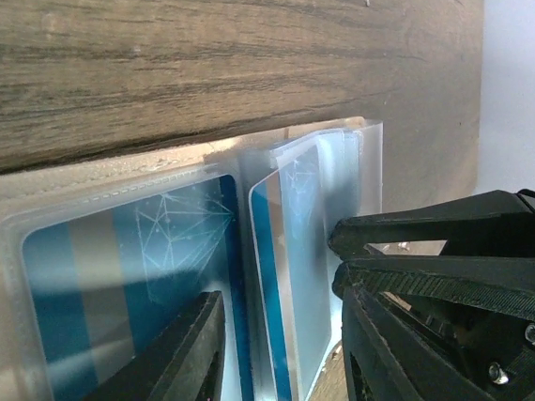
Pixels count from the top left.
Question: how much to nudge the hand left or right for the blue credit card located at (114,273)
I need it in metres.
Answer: left by 0.035

